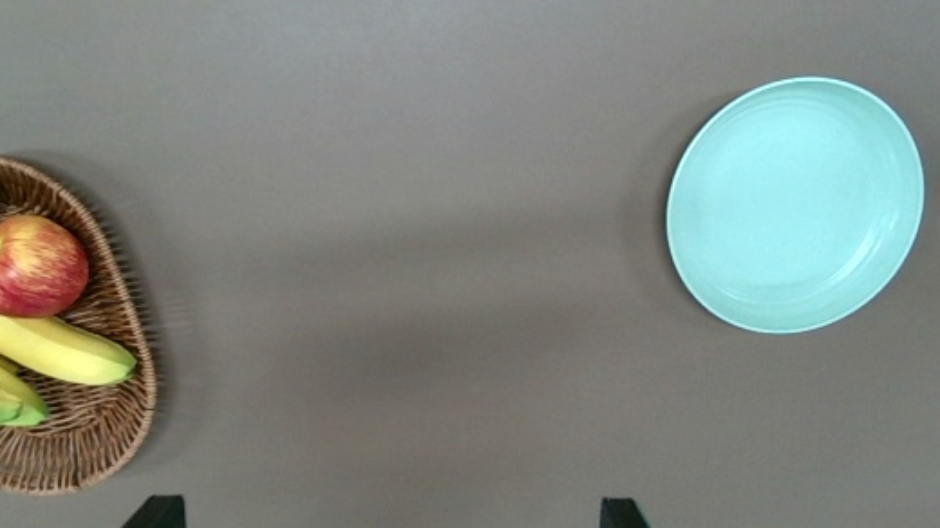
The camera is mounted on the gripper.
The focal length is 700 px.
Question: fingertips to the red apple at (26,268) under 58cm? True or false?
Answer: True.

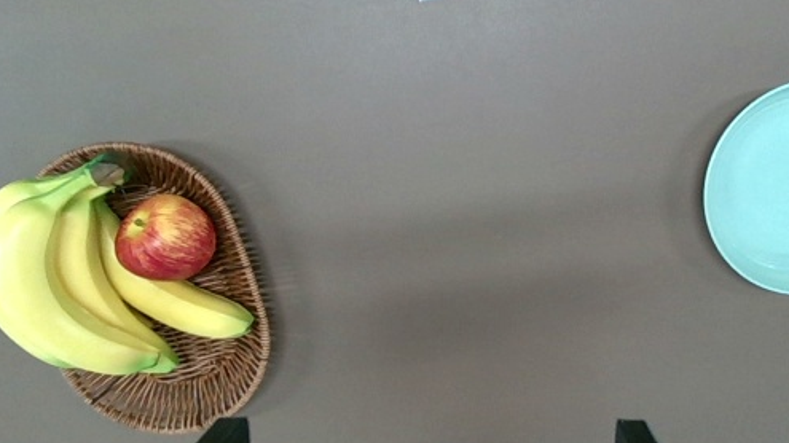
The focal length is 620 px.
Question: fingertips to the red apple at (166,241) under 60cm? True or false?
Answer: True.

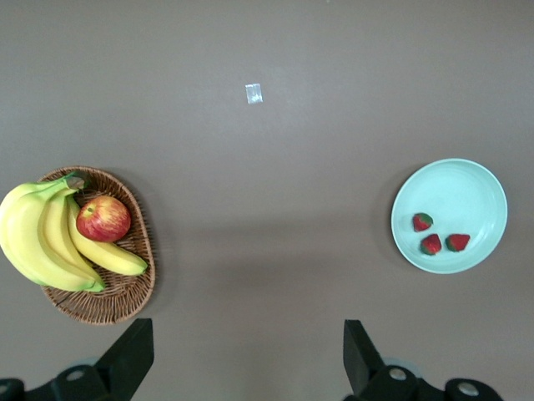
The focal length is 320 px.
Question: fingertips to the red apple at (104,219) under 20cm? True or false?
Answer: False.

